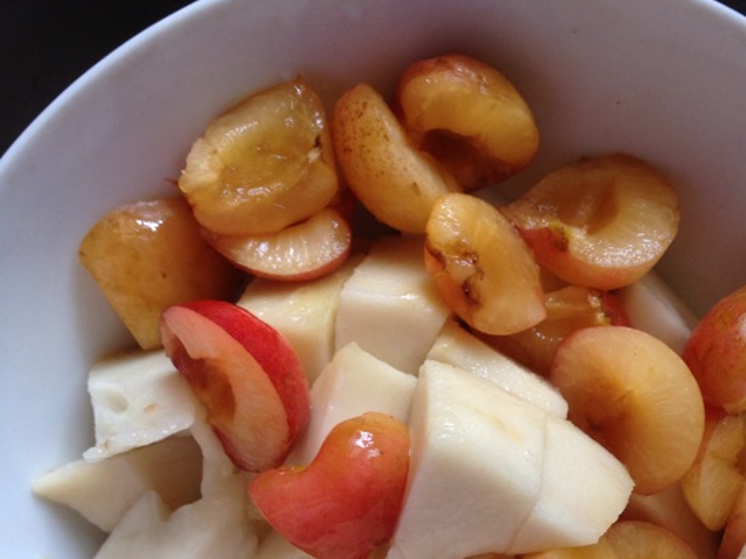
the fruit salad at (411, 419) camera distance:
0.228 m.
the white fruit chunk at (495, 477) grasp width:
0.031 m.
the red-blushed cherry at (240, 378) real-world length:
0.026 m.
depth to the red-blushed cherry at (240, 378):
0.224 m.
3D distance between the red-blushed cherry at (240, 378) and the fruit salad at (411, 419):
0.025 m.
